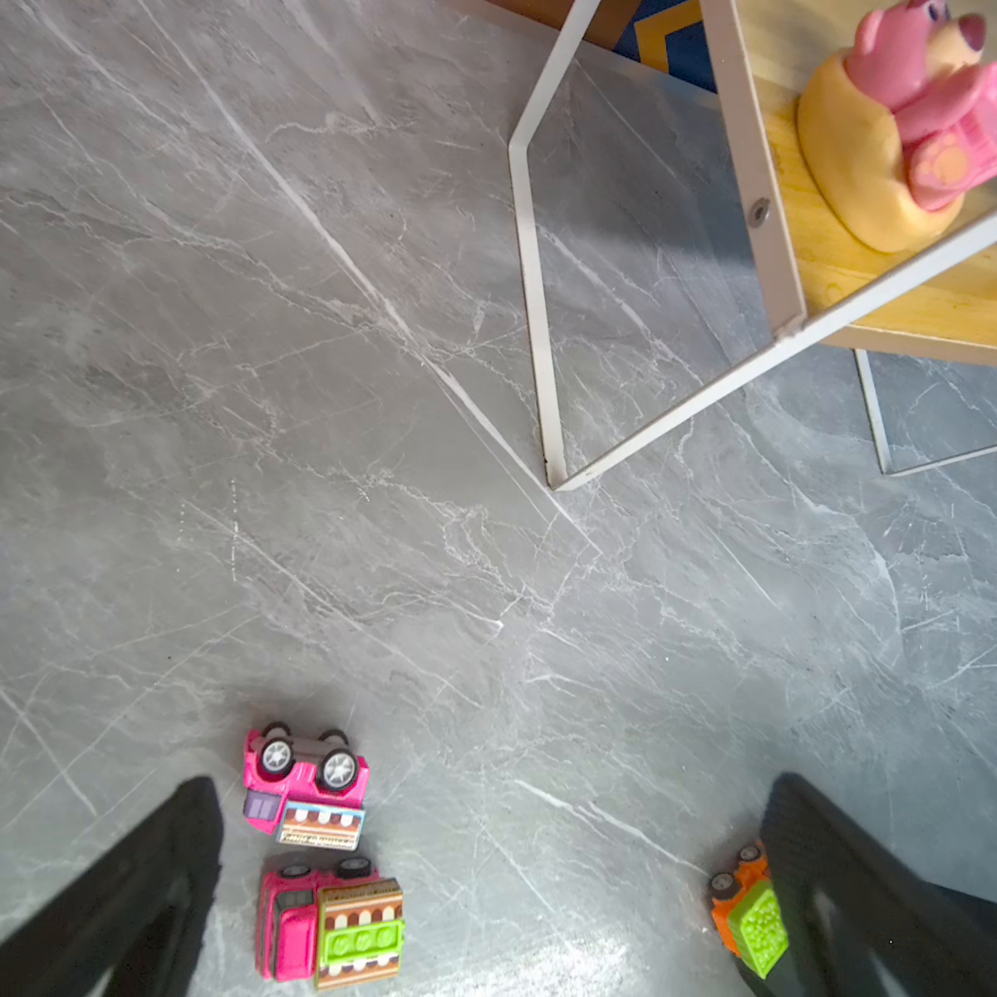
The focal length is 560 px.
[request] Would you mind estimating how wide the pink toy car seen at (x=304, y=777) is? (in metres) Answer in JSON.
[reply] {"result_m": 0.044}
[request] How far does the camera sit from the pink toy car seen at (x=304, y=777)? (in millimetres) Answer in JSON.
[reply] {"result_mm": 202}
